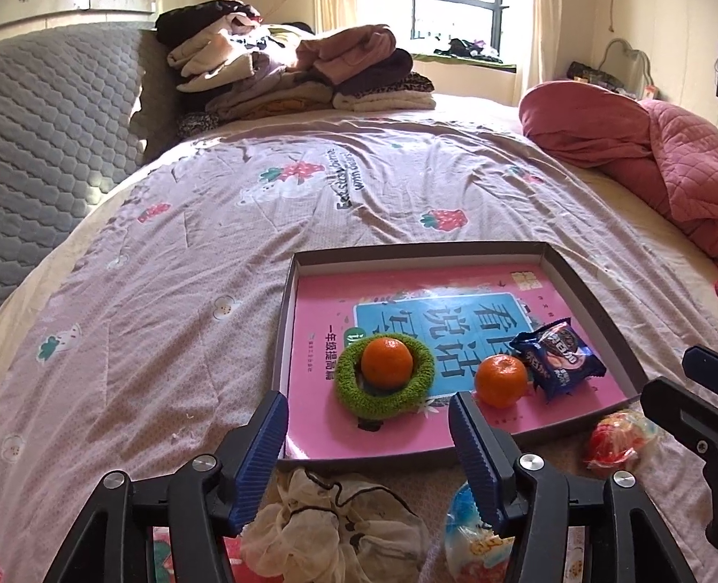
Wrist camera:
What's the depth to the orange seen at column 386, row 361 in inches?
Answer: about 9.1 inches
From the camera's point of view, which is nearer: the red snack packet seen at column 618, row 437 or the pink book seen at column 318, row 314?
Answer: the red snack packet
closer one? the shallow grey box seen at column 594, row 300 / the green scrunchie seen at column 348, row 391
Answer: the green scrunchie
State how much farther from the camera the spot at pixel column 299, row 116 is than the blue cookie packet seen at column 562, row 357. (in inches)
Answer: about 29.7 inches
Estimate how far from the lens the spot at pixel column 90, row 368 is. (in inches)
Answer: about 9.8 inches
which of the spot at pixel column 277, row 89 and the blue-white candy packet seen at column 471, row 539 does the camera see from farther away
Answer: the spot at pixel column 277, row 89
the depth at the spot at pixel column 327, row 541 in inches?
Answer: about 5.0 inches
Which object has the greater depth, the spot at pixel column 263, row 281 or the spot at pixel column 291, row 407?
Answer: the spot at pixel column 263, row 281
